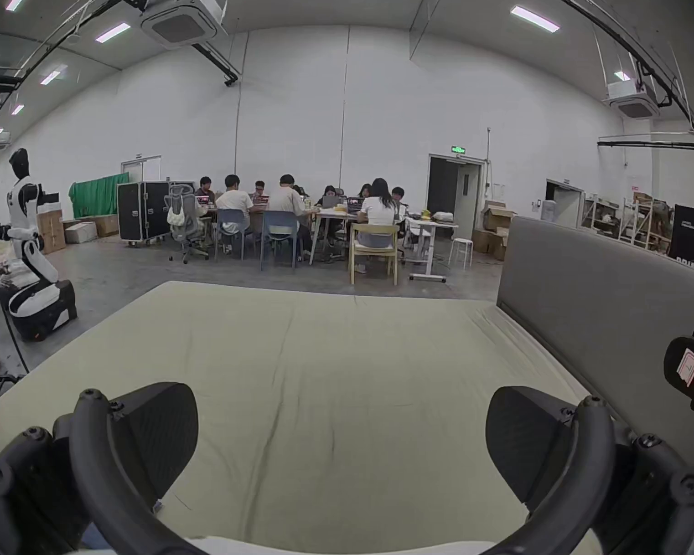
How far does the point at (550, 236) lie from the point of view of this shot? Tell me briefly.
2.9 ft, roughly.

Measure how far the point at (398, 115) and the point at (151, 163) are from each other. Answer in a sentence.
The distance is about 21.8 ft.

What distance is the point at (175, 123) from the camera at? Tell me briefly.
Roughly 16.4 ft from the viewpoint.

Tell me the distance between the camera and the point at (389, 74). Tell me briefly.
Roughly 15.7 ft.

how far between the point at (389, 74) and the point at (175, 123)
Tell me briefly.
Somewhere around 18.3 ft.

Are the camera and the point at (151, 163) separated by more than 10 ft?
yes

From the camera, how far is the point at (515, 161)? Answer in a sentence.
It's roughly 17.8 ft from the lens.

